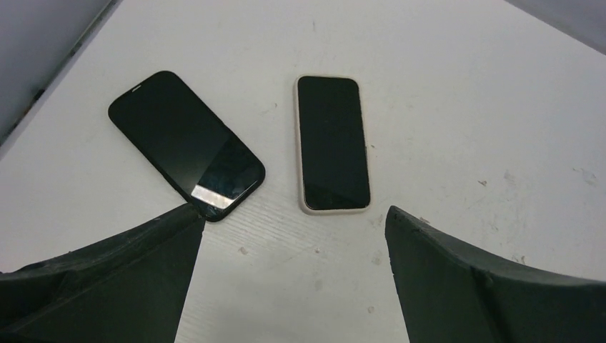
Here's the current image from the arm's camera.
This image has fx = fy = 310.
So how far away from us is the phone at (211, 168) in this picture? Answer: 29.5 centimeters.
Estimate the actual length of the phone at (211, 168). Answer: 15.6 centimeters.
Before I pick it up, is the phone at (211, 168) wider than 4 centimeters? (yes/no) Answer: Yes.
